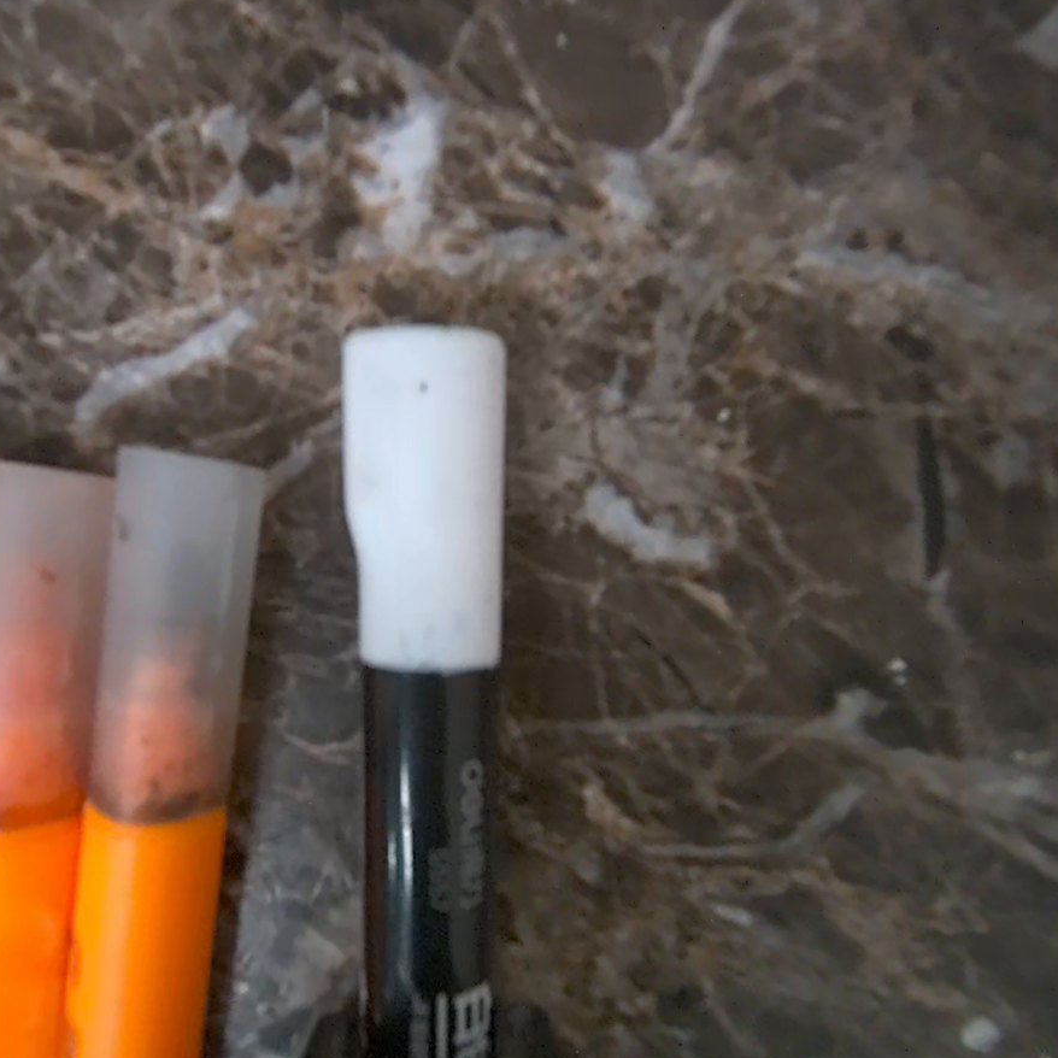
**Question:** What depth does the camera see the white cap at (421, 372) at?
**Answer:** 7.8 cm

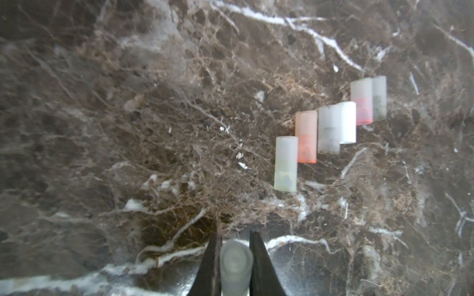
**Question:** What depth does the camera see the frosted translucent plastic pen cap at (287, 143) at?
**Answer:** 11.7 cm

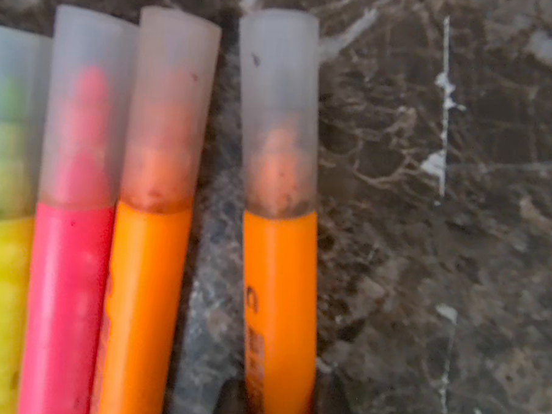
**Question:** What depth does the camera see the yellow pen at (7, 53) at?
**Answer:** 7.9 cm

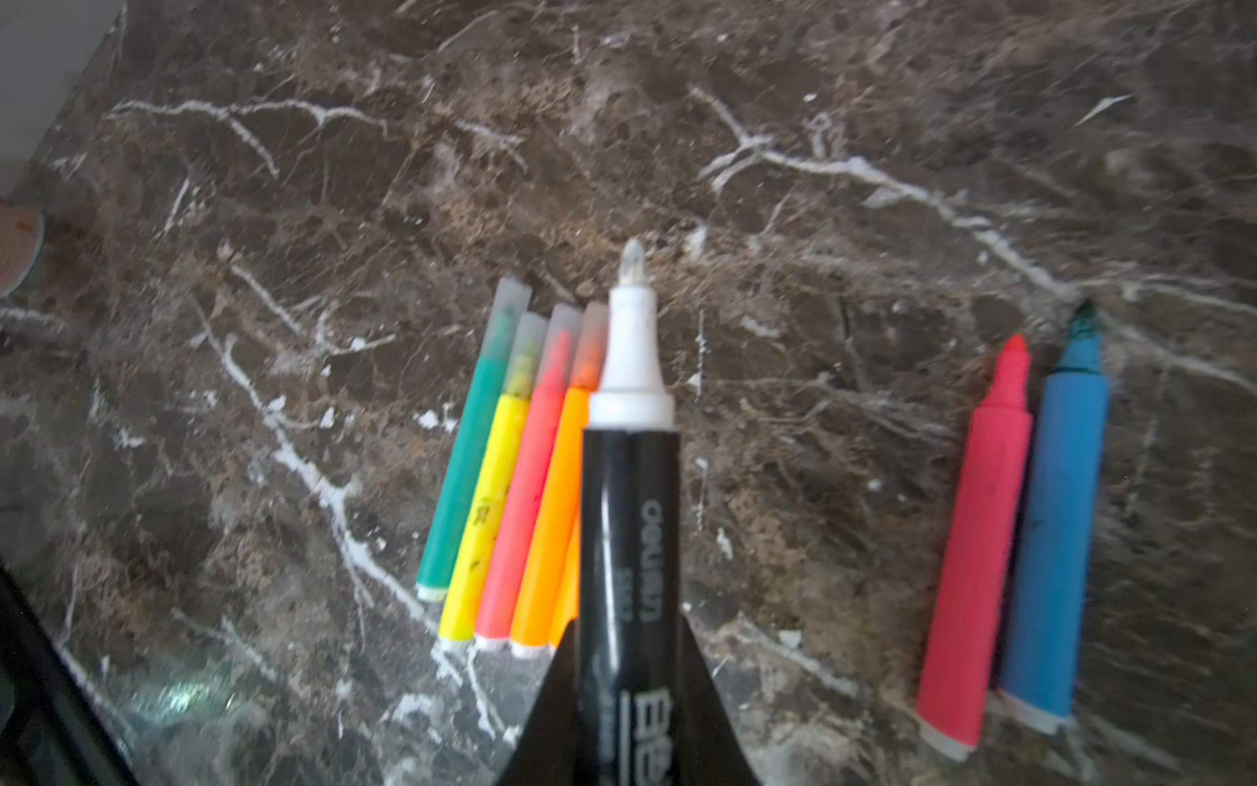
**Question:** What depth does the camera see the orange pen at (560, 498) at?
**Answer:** 17.4 cm

